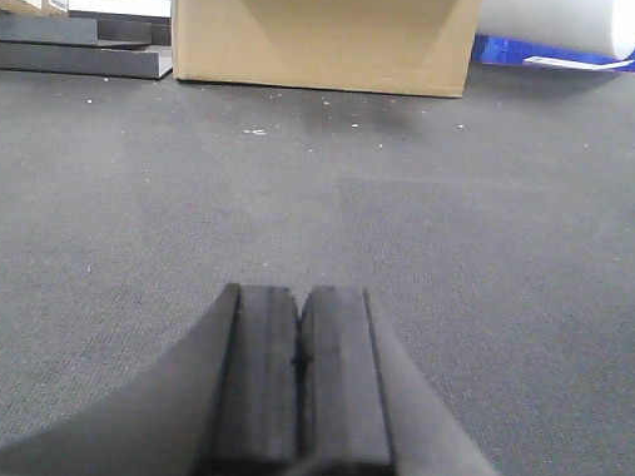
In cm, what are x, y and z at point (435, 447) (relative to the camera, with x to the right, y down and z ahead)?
(1.4, 2.4, 7.5)

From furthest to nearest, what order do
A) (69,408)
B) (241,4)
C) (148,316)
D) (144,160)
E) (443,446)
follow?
(241,4)
(144,160)
(148,316)
(69,408)
(443,446)

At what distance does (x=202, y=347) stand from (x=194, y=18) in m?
0.850

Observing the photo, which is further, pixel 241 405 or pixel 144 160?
pixel 144 160

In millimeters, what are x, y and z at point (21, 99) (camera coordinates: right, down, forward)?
(-376, -176, 767)

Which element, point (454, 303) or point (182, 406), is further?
point (454, 303)

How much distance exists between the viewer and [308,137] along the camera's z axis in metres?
0.722

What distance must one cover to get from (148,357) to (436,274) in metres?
0.212

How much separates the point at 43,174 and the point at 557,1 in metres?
0.885

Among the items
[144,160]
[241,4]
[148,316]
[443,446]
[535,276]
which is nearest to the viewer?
[443,446]

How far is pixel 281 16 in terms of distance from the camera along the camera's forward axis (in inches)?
34.53

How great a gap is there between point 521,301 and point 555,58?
3.979ft

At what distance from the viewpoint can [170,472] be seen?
0.199 ft

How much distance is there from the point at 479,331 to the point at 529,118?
1.888ft

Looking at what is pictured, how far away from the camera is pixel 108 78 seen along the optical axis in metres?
0.905

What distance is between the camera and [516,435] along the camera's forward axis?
1.020 feet

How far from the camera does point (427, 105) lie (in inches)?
35.53

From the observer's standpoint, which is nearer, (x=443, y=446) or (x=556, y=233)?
(x=443, y=446)

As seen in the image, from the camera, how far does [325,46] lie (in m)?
0.907

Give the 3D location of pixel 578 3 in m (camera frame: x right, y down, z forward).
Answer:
(0.429, -0.388, 1.024)

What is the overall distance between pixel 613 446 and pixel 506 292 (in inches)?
5.48

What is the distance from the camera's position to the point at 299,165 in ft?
2.062

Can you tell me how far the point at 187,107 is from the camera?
2.599ft
